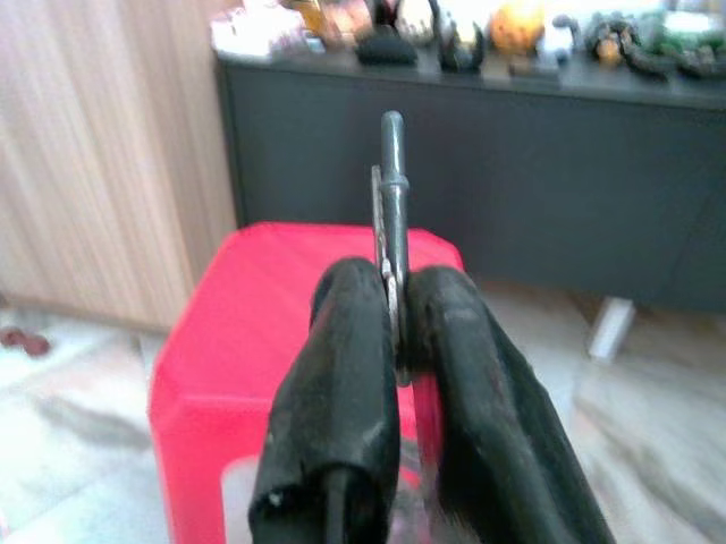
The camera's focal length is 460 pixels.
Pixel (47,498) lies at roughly 27 inches from the camera.
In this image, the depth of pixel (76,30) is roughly 23 inches.
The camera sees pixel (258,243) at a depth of 19 inches.
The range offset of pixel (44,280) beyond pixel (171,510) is 20 inches.
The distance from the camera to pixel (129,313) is 34 inches.
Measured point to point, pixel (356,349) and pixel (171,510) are 16 inches apart.
